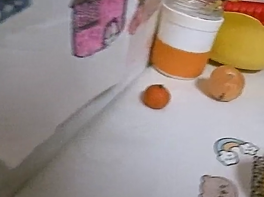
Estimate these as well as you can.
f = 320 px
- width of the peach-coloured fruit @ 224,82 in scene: 4.5cm
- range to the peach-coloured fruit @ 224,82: 38.5cm
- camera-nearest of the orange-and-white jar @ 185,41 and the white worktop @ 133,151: the white worktop
